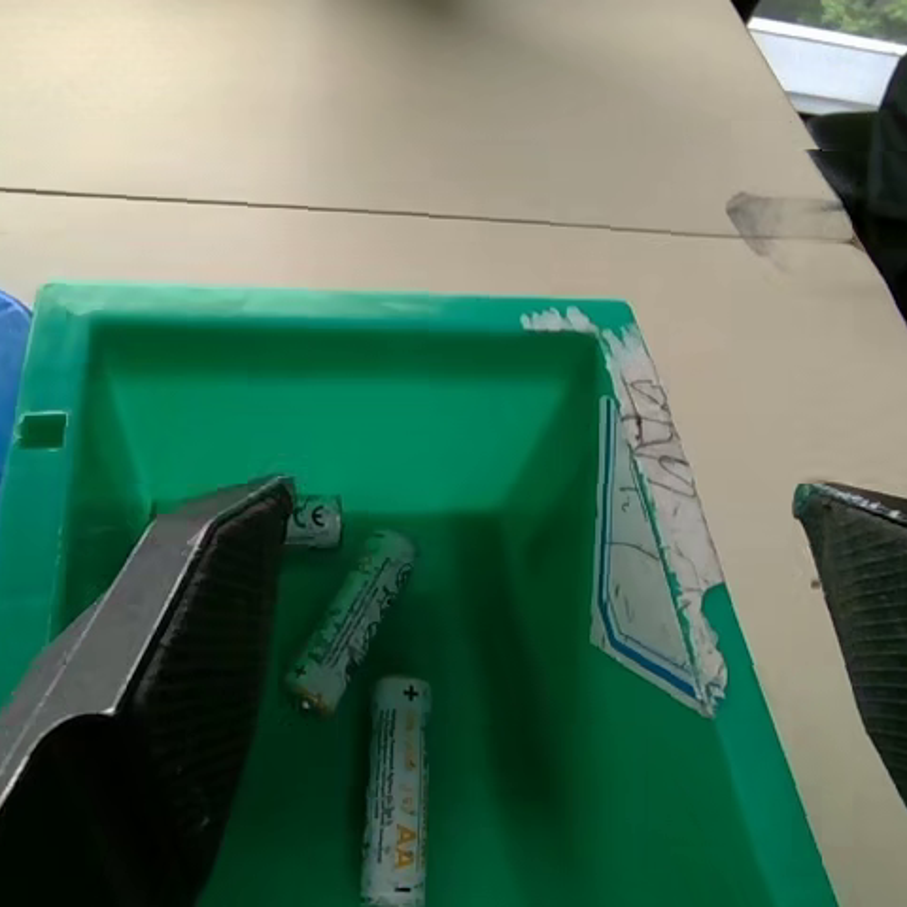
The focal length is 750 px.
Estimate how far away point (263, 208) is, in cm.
28.4
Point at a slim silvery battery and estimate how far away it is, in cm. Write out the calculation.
Location: (312, 528)
Opposite edges: (314, 496), (314, 547)
Size in pixels = 547 − 496 = 51 px
Actual size ≈ 1.4 cm
Distance from the camera = focal length × actual size / size in pixels = 750 × 1.4 / 51 = 20.6 cm
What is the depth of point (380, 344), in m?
0.167
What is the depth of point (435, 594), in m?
0.211
